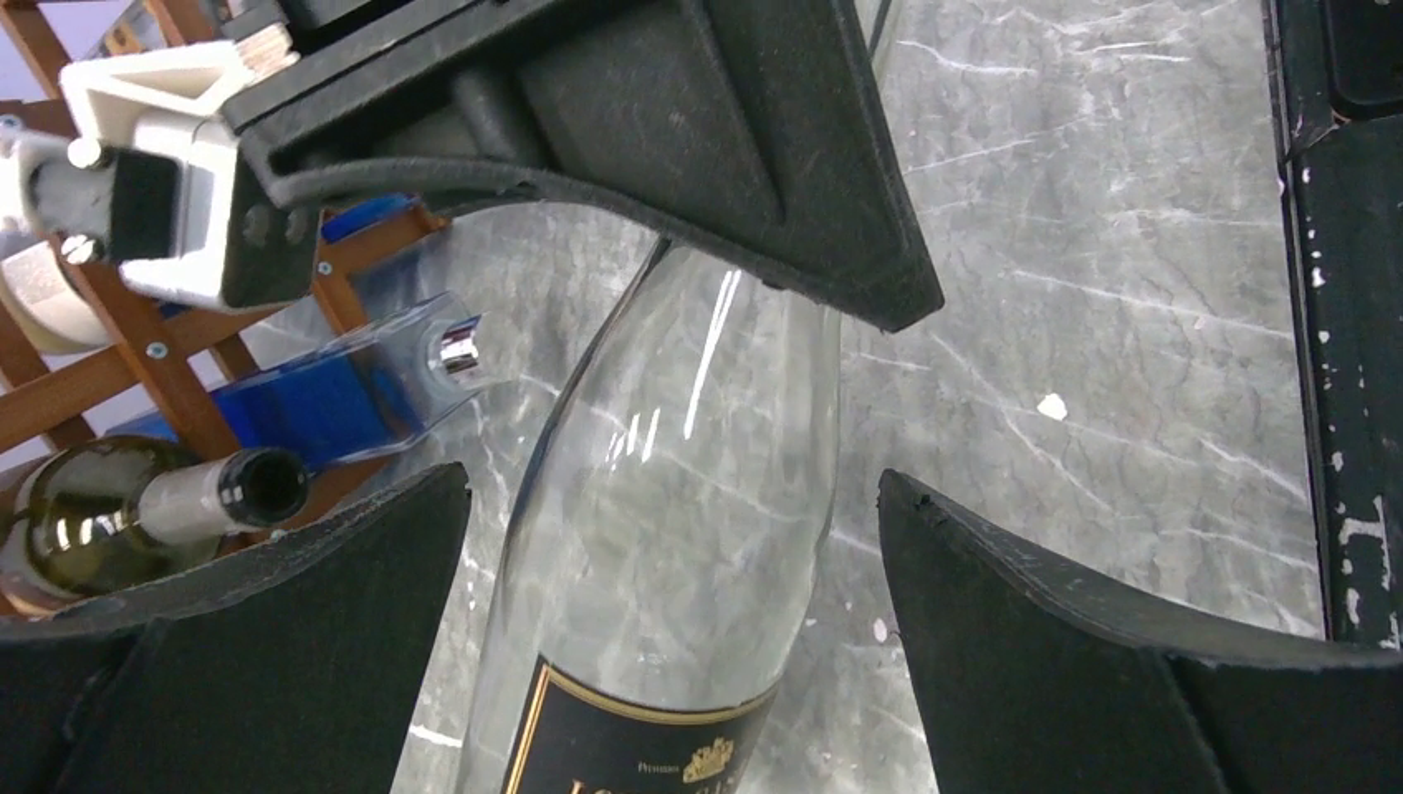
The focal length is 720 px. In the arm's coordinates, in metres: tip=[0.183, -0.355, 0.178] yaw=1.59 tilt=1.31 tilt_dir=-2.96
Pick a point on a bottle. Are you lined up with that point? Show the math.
Bottle: at (674, 500)
Going straight down, the gripper lands at: (685, 491)
Offset right in the picture ~ -0.004 m
Offset up in the picture ~ -0.002 m
Picture right, in the arm's axes = (cos(yaw), sin(yaw)) = (cos(1.59), sin(1.59)) = (-0.019, 1.000)
Picture up, in the arm's axes = (-sin(yaw), cos(yaw)) = (-1.000, -0.019)
Move = offset right * picture right + offset up * picture up = -0.004 * (-0.019, 1.000) + (-0.002) * (-1.000, -0.019) = (0.002, -0.004) m
Target = tip + move = (0.183, -0.355) + (0.002, -0.004) = (0.185, -0.359) m
Distance to move = sqrt(0.002**2 + (-0.004)**2) = 0.004 m
Lined up (within 0.02 m)? 0.004 < 0.02, so yes
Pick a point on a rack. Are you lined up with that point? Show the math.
Rack: at (45, 401)
Going straight down, the gripper lands at: (685, 491)
Offset right in the picture ~ -0.297 m
Offset up in the picture ~ 0.068 m
Picture right, in the arm's axes = (cos(yaw), sin(yaw)) = (cos(1.59), sin(1.59)) = (-0.019, 1.000)
Picture up, in the arm's axes = (-sin(yaw), cos(yaw)) = (-1.000, -0.019)
Move = offset right * picture right + offset up * picture up = -0.297 * (-0.019, 1.000) + 0.068 * (-1.000, -0.019) = (-0.062, -0.298) m
Target = tip + move = (0.183, -0.355) + (-0.062, -0.298) = (0.121, -0.653) m
Distance to move = sqrt((-0.062)**2 + (-0.298)**2) = 0.304 m
Lined up (within 0.02 m)? 0.304 >= 0.02, so no
